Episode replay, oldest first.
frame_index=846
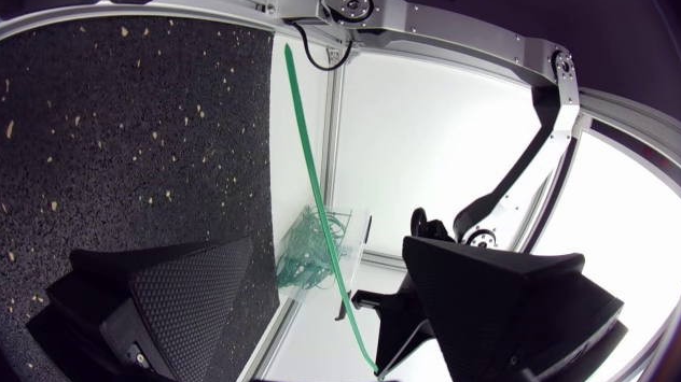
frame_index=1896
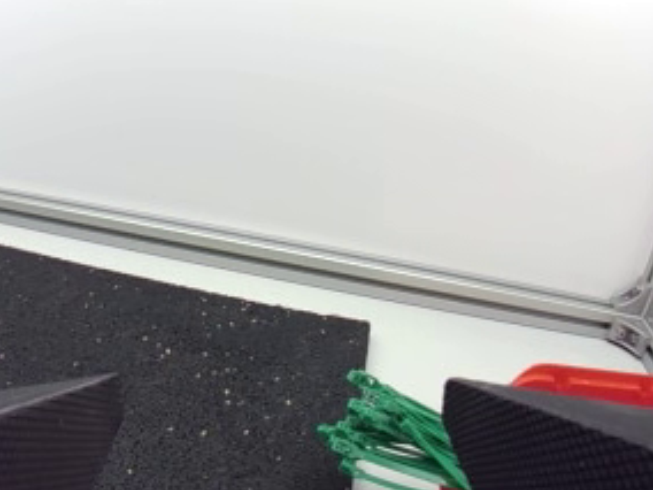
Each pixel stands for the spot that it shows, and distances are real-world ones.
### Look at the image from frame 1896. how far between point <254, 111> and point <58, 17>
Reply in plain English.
Looks like 29.4 cm.

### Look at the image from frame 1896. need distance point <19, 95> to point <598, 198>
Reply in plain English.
Close to 76.9 cm.

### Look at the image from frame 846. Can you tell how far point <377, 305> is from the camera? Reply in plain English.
About 27.3 cm.

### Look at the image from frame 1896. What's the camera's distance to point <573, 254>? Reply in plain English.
The depth is 60.5 cm.

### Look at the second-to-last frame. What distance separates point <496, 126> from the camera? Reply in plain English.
The depth is 60.9 cm.

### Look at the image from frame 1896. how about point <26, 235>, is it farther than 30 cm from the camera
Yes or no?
Yes

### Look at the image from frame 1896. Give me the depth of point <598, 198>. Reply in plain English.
About 57.6 cm from the camera.

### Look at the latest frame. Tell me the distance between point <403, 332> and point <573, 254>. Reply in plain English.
Just about 24.9 cm.

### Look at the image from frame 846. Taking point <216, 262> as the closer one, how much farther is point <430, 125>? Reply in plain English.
Roughly 58.2 cm.

